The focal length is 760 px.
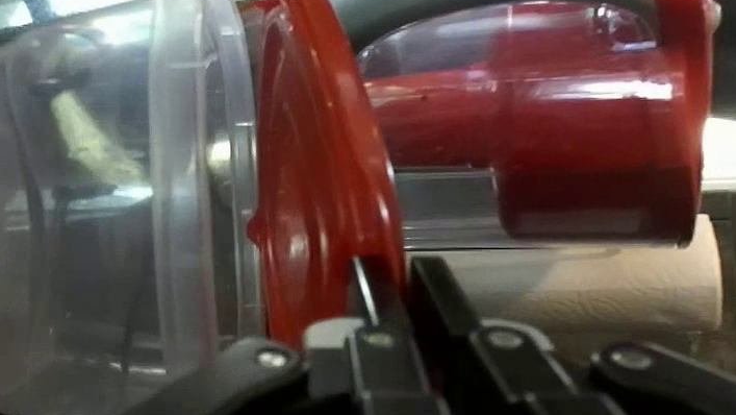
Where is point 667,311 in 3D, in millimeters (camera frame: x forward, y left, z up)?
(564, -204, -72)

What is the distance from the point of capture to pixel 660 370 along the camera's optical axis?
12.4 cm

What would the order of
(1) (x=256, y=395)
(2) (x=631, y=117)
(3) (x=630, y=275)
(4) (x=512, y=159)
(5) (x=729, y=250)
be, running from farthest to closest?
(5) (x=729, y=250), (3) (x=630, y=275), (4) (x=512, y=159), (2) (x=631, y=117), (1) (x=256, y=395)

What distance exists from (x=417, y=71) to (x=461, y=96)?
0.105 ft

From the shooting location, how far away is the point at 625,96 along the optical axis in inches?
14.13

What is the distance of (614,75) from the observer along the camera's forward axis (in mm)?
359

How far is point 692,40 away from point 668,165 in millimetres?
58

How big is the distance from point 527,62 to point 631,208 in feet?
0.291

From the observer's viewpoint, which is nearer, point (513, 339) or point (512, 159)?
point (513, 339)

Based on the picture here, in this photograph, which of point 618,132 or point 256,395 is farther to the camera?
point 618,132

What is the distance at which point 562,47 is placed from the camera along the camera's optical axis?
0.372m

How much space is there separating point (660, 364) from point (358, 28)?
0.822 ft

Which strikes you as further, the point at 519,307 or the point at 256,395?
the point at 519,307

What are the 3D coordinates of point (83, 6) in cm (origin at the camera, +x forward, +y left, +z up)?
(32.5, 12.5, 8.9)

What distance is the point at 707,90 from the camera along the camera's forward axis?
1.176ft

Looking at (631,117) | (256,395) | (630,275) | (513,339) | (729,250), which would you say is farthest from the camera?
(729,250)

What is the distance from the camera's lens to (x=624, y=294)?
22.18 inches

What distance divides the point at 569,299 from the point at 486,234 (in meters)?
0.154

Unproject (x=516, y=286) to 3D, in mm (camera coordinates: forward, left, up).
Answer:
(578, -106, -58)

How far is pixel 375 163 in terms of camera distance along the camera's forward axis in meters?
0.165

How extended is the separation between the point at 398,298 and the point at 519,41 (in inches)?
10.45

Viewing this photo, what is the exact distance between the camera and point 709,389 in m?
0.120

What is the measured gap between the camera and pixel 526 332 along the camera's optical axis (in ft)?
0.446
